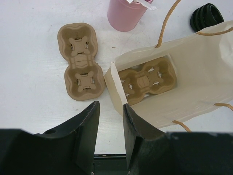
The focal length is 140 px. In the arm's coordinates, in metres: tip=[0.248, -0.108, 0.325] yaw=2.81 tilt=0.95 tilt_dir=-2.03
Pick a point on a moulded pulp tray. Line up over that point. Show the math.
Moulded pulp tray: at (145, 81)
Going straight down, the gripper lands at: (98, 99)
Offset right in the image ≈ 0.144 m
Offset up in the image ≈ 0.057 m
Image right, in the arm's axes = (cos(yaw), sin(yaw)) = (cos(2.81), sin(2.81)) = (-0.946, 0.326)
Image up, in the arm's axes = (-sin(yaw), cos(yaw)) = (-0.326, -0.946)
Move = offset right × image right + offset up × image up = 0.144 × (-0.946, 0.326) + 0.057 × (-0.326, -0.946) = (-0.155, -0.007) m
Goal = tip + move = (0.248, -0.108) + (-0.155, -0.007) = (0.093, -0.115) m
Distance to move = √((-0.155)² + (-0.007)²) = 0.155 m
Already lined up (within 0.02 m)? 0.155 ≥ 0.02, so no
